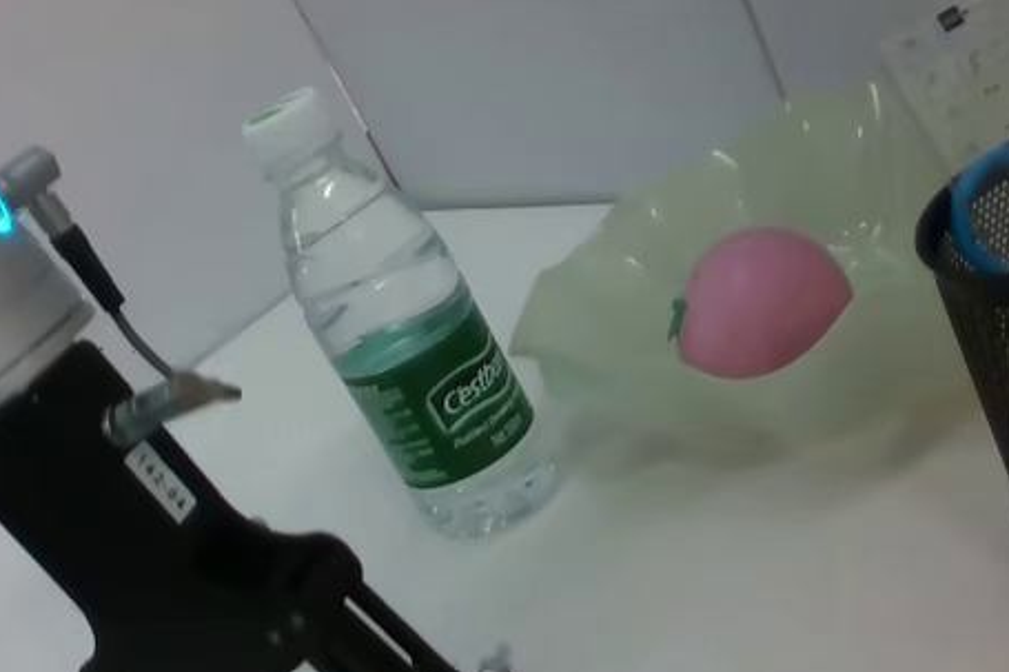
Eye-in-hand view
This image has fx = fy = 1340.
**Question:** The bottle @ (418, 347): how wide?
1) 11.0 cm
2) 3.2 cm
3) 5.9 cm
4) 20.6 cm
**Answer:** 3) 5.9 cm

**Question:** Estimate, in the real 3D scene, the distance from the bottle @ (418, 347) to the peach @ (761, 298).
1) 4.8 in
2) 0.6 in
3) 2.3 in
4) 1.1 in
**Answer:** 1) 4.8 in

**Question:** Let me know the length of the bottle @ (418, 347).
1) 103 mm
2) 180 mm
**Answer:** 2) 180 mm

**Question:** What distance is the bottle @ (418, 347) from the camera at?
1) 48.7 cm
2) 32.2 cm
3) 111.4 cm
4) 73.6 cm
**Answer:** 1) 48.7 cm

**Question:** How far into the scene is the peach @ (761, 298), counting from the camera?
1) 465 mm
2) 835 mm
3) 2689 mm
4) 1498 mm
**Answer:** 1) 465 mm

